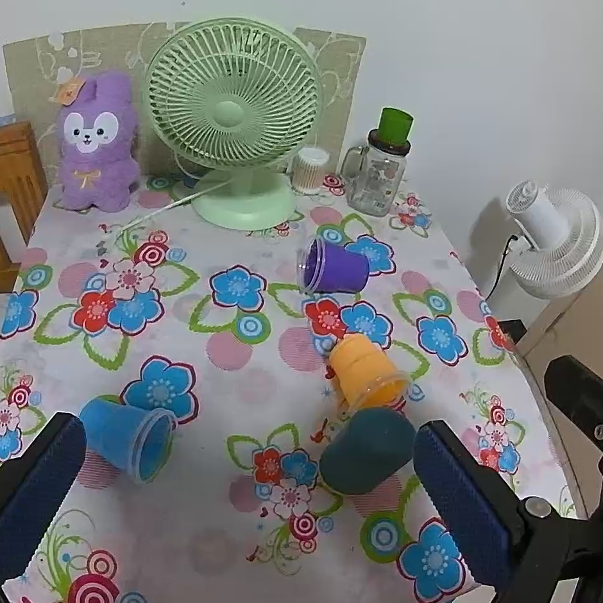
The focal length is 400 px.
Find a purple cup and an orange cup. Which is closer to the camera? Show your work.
Purple cup: pixel (335, 266), depth: about 49.0 cm
Orange cup: pixel (365, 371), depth: about 38.4 cm
Compare the depths: 38.4 < 49.0
Closer to the camera: orange cup
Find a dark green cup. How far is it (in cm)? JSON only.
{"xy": [365, 458], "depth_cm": 29.2}
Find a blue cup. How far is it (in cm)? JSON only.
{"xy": [129, 434], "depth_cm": 31.6}
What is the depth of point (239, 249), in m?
0.577
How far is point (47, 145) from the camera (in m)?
0.602
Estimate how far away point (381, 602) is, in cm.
28.4
